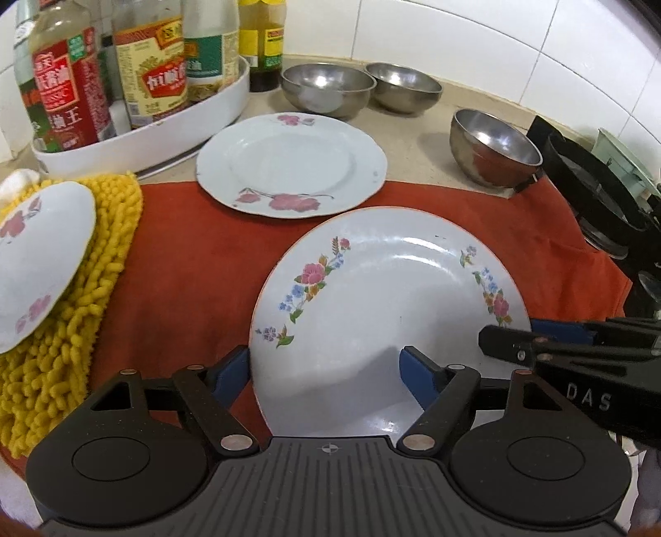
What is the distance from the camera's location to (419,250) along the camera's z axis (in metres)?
0.171

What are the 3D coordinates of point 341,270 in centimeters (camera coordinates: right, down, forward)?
(0.6, -0.5, 16.4)

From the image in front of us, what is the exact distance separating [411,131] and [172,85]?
11.07 inches

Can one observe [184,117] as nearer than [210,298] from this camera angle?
No

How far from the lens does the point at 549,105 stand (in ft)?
1.352

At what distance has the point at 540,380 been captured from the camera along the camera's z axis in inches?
3.16

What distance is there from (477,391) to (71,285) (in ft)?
0.789

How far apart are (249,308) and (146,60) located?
213mm

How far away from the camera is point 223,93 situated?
247 mm

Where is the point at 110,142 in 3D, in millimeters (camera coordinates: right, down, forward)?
(-186, -117, 194)

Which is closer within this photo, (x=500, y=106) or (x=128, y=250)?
(x=128, y=250)

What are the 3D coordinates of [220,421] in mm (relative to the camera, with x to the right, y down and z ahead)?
(-27, 35, 67)

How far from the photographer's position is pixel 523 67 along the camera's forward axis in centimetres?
36.4

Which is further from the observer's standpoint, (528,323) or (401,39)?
(401,39)

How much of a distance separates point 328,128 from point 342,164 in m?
0.062

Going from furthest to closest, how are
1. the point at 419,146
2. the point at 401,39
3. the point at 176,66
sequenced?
the point at 401,39
the point at 419,146
the point at 176,66

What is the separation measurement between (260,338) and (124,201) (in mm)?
176

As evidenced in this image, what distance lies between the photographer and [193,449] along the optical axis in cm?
5.5

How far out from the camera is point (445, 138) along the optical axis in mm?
356

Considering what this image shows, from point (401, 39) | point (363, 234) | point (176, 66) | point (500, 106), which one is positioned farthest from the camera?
point (500, 106)

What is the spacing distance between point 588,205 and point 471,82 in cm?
30.7

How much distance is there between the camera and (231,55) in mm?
234

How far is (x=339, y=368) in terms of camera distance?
148 millimetres
